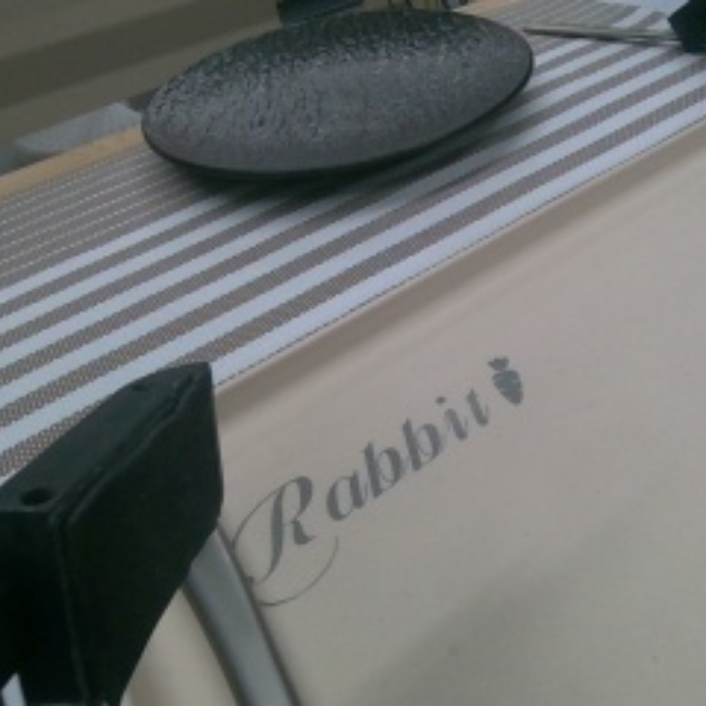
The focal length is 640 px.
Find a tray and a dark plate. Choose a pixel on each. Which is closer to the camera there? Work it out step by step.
Tray: pixel (572, 566), depth ≈ 15.2 cm
Dark plate: pixel (330, 95), depth ≈ 35.7 cm
Comparison: 15.2 < 35.7
Closer: tray
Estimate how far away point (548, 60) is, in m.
0.380
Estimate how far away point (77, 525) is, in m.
0.061
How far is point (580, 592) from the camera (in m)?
0.147
